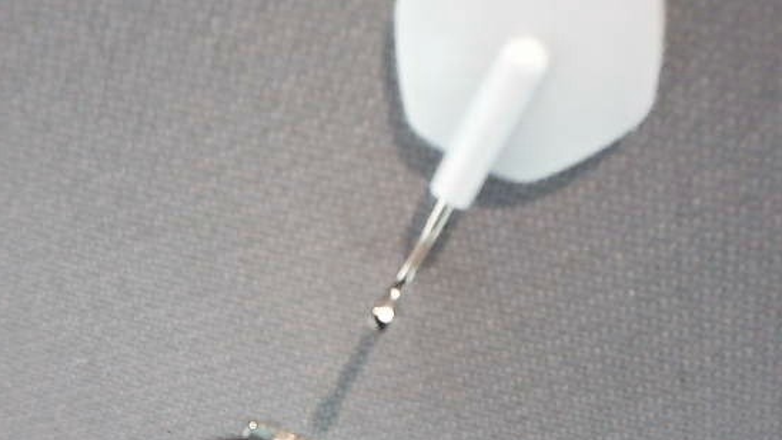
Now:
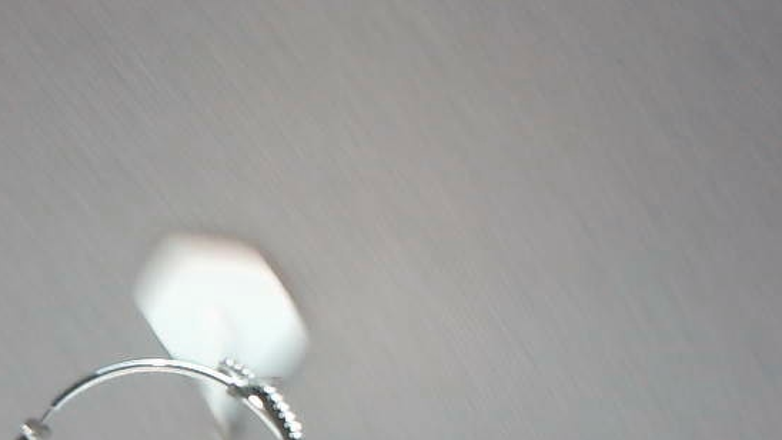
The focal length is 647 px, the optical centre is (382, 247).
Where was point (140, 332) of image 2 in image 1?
[368, 86]
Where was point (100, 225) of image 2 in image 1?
out of view
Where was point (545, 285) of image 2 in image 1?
out of view
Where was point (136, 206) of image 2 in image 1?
out of view
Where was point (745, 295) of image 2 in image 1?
out of view
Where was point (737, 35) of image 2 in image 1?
out of view
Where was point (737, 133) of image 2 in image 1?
out of view
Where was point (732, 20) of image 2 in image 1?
out of view
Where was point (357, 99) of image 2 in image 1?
out of view
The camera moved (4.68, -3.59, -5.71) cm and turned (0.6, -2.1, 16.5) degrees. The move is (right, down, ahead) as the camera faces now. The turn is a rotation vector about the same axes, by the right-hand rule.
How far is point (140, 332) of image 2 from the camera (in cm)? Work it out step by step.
Match in image 1: (368, 86)
Lens distortion: small
With the camera's turn undone = (368, 86) rotated by (-0.6, 2.1, -16.5) degrees = (347, 100)
Shift in y = 100 - 332 = -232 px
Pixels from centre = 100 - 247 = -147 px
Depth = (focal length * move down - pixels from centre * move ahead) / shift = (647 * (-3.59) - (-147) * (-5.71)) / (-232) = (-2322.73 - 839.37) / (-232) = -3162.1 / (-232) = 13.6 cm
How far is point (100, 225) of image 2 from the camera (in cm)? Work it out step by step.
Match in image 1: out of view, so can't triangulate
Depth ≈ 12.6 cm
